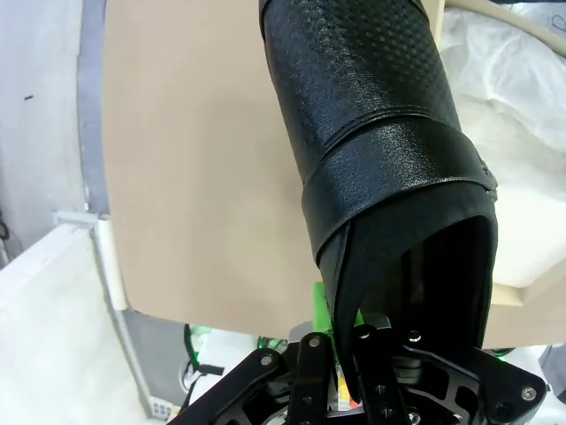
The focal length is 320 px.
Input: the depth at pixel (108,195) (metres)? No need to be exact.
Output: approximately 0.50 metres
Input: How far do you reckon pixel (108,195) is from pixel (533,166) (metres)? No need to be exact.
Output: approximately 0.66 metres
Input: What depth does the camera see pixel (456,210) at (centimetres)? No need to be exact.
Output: approximately 9 centimetres
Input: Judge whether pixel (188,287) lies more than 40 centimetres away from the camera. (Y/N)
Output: Y
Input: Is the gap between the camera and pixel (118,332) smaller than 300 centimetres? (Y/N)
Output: Y
